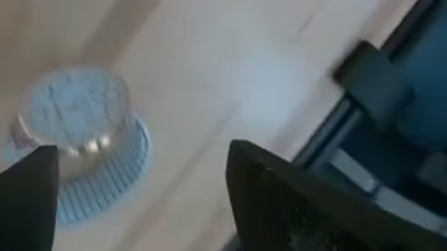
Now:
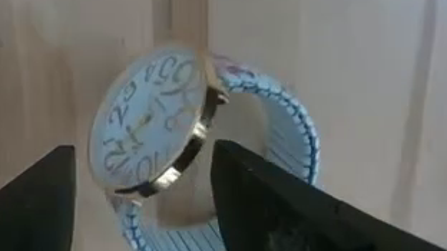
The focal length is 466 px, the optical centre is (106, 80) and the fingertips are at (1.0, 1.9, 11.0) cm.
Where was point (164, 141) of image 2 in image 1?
[82, 128]
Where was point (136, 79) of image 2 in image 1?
[73, 77]
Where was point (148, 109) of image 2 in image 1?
[76, 102]
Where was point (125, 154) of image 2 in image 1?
[48, 119]
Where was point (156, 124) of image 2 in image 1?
[80, 115]
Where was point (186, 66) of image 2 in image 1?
[114, 92]
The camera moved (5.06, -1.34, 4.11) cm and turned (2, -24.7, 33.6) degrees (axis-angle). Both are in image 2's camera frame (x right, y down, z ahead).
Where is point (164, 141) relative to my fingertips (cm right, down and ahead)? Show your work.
In image 1: (82, 128)
Lens distortion: small
With the camera's turn undone = (82, 128) rotated by (-2, 24.7, -33.6) degrees = (320, 93)
Shift in x = 320 - 164 = 156 px
Pixels from centre = 320 - 106 = 214 px
Depth = (focal length · move right - pixels from centre · move ahead) / shift = (466 · 5.06 - 214 · 4.11) / 156 = (2357.96 - 879.54) / 156 = 1478.42 / 156 = 9.5 cm
Right of the camera = (x - centre x) · depth / focal length = (164 - 106) · 9.5 / 466 = 1.2 cm
Down from the camera = (y - centre y) · depth / focal length = (141 - 80) · 9.5 / 466 = 1.2 cm
From the fingertips = (right, down, depth) - fingertips = (1.2, 1.2, 9.5) - (1.0, 1.9, 11.0) = (0.2, -0.7, -1.5) cm
Would closing now pinch that exact spot? maybe
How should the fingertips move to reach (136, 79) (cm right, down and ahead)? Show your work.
In image 1: (73, 77)
Lens distortion: small
With the camera's turn undone = (73, 77) rotated by (-2, 24.7, -33.6) degrees = (278, 52)
Shift in x = 278 - 136 = 142 px
Pixels from centre = 278 - 106 = 172 px
Depth = (focal length · move right - pixels from centre · move ahead) / shift = (466 · 5.06 - 172 · 4.11) / 142 = (2357.96 - 706.92) / 142 = 1651.04 / 142 = 11.6 cm
Right of the camera = (x - centre x) · depth / focal length = (136 - 106) · 11.6 / 466 = 0.7 cm
Down from the camera = (y - centre y) · depth / focal length = (79 - 80) · 11.6 / 466 = 0.0 cm
From the fingertips = (right, down, depth) - fingertips = (0.7, 0.0, 11.6) - (1.0, 1.9, 11.0) = (-0.3, -1.9, 0.6) cm
Would closing now pinch that exact spot? maybe
